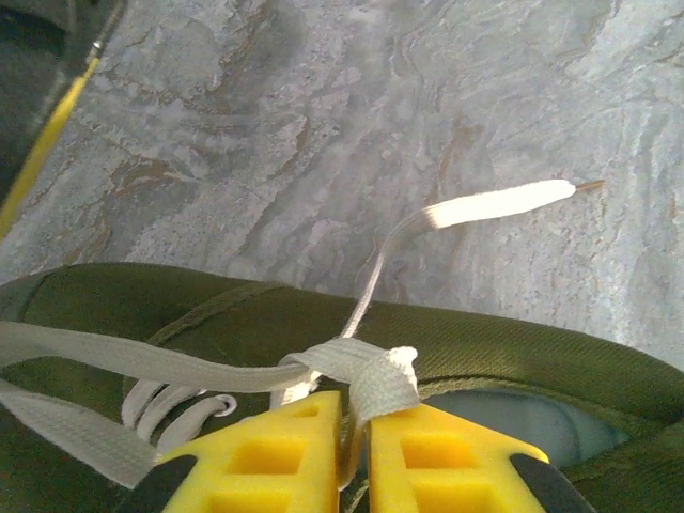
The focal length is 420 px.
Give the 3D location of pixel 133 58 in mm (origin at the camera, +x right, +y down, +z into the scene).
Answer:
(-130, -120, 251)

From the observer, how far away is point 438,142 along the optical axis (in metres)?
0.203

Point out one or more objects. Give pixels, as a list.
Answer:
- whitish laces (368,373)

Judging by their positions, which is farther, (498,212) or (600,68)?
(600,68)

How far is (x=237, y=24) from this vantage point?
0.251m

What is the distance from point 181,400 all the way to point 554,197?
0.554 ft

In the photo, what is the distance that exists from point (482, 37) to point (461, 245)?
12.3 centimetres

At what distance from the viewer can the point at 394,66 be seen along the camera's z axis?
0.224 m

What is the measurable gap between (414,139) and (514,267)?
0.257 feet

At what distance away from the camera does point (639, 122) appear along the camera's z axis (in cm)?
19.4

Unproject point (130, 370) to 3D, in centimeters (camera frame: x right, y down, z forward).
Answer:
(-6.4, 3.3, 12.3)

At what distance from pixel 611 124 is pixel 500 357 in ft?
0.476

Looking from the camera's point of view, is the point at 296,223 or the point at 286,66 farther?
the point at 286,66

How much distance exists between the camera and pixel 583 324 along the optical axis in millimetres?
164

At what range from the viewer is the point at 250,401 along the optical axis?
0.120 m

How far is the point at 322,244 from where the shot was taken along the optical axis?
0.191 meters

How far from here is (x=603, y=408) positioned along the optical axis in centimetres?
11.4

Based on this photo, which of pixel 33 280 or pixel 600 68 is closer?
pixel 33 280
